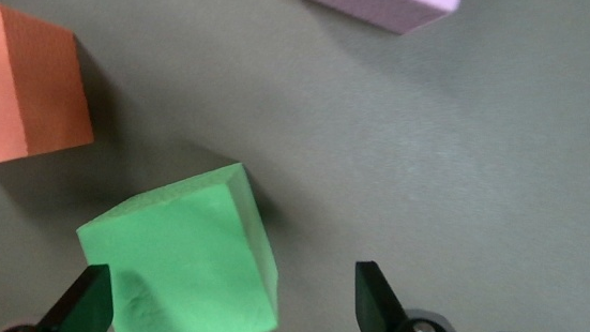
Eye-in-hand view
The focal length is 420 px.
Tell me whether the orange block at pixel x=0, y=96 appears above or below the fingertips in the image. The orange block at pixel x=0, y=96 appears above the fingertips in the image.
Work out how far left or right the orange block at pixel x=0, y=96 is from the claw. It comes to 8.8cm to the left.
